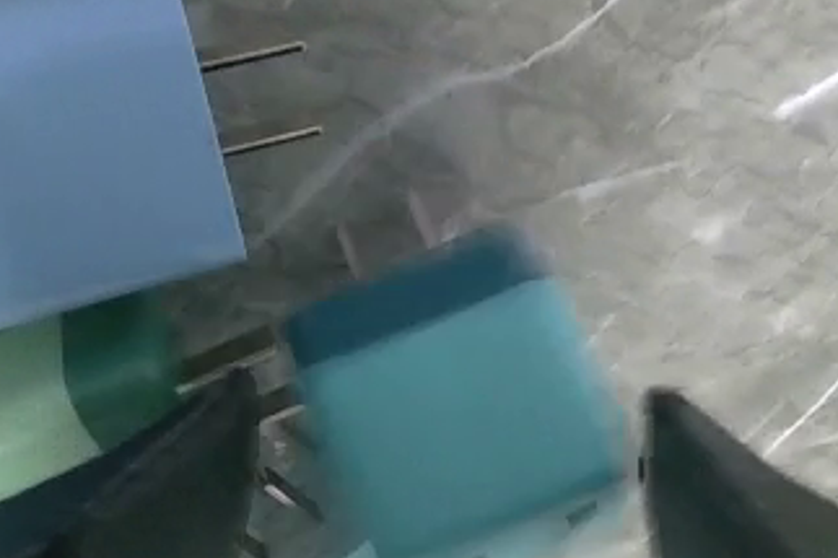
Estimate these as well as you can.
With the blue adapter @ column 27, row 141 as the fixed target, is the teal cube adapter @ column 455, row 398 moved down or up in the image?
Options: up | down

up

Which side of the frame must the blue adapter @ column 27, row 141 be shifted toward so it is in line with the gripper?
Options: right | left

right

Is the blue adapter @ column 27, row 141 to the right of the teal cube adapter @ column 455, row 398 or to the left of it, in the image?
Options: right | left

left

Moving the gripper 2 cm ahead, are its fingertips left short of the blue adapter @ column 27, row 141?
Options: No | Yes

No

